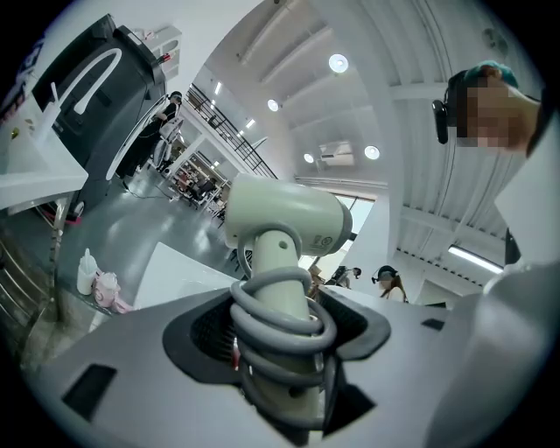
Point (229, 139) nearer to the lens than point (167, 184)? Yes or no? No
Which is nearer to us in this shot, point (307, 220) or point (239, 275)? Looks like point (307, 220).
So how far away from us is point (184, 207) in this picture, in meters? Estimated at 2.81 meters.
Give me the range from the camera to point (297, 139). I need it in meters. It's roughly 5.90 meters from the lens.
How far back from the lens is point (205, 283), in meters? About 0.39 meters.
